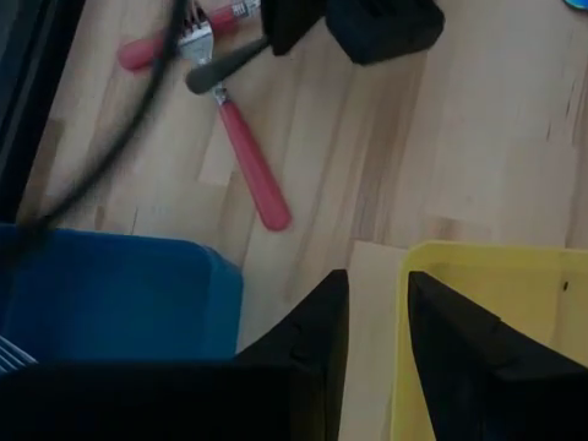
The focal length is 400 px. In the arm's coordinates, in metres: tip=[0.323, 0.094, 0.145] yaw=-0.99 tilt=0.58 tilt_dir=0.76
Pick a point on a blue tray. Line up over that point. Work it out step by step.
Blue tray: pixel (92, 288)
Going straight down, the gripper lands at: (395, 305)
Gap right in the picture ~ -0.212 m
Gap up in the picture ~ 0.012 m
Picture right, in the arm's axes = (cos(yaw), sin(yaw)) = (cos(-0.99), sin(-0.99)) = (0.549, -0.836)
Picture up, in the arm's axes = (-sin(yaw), cos(yaw)) = (0.836, 0.549)
Move = gap right * picture right + gap up * picture up = -0.212 * (0.549, -0.836) + 0.012 * (0.836, 0.549) = (-0.106, 0.184) m
Target = tip + move = (0.323, 0.094) + (-0.106, 0.184) = (0.217, 0.278) m
Distance to move = sqrt((-0.106)**2 + 0.184**2) = 0.212 m
Lined up to begin with (within 0.02 m)? 0.212 >= 0.02, so no
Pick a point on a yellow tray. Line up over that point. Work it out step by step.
Yellow tray: pixel (571, 305)
Going straight down, the gripper lands at: (395, 305)
Gap right in the picture ~ 0.111 m
Gap up in the picture ~ 0.000 m
Picture right, in the arm's axes = (cos(yaw), sin(yaw)) = (cos(-0.99), sin(-0.99)) = (0.549, -0.836)
Picture up, in the arm's axes = (-sin(yaw), cos(yaw)) = (0.836, 0.549)
Move = gap right * picture right + gap up * picture up = 0.111 * (0.549, -0.836) + 0.000 * (0.836, 0.549) = (0.061, -0.093) m
Target = tip + move = (0.323, 0.094) + (0.061, -0.093) = (0.384, 0.001) m
Distance to move = sqrt(0.061**2 + (-0.093)**2) = 0.111 m
Lined up to begin with (within 0.02 m)? 0.111 >= 0.02, so no
